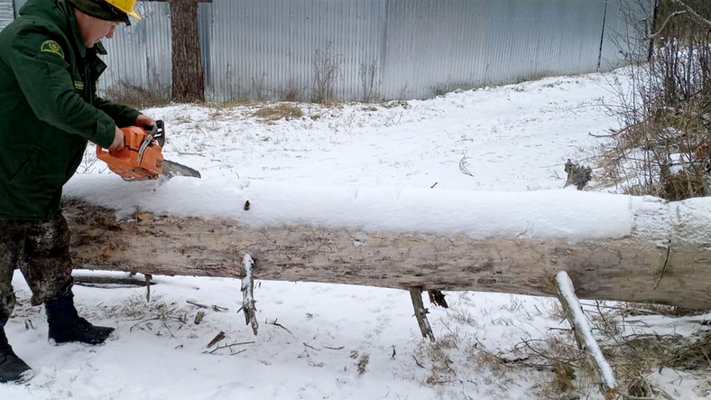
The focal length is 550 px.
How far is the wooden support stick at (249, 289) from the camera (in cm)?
263.3
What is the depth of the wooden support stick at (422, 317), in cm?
279.3
